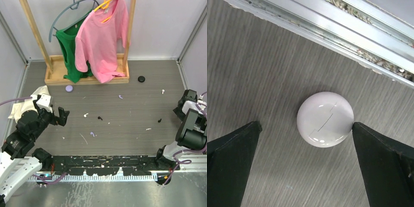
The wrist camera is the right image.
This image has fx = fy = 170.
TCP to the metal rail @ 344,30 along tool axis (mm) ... 67
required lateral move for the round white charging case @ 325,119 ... right
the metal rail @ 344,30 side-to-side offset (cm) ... right by 4
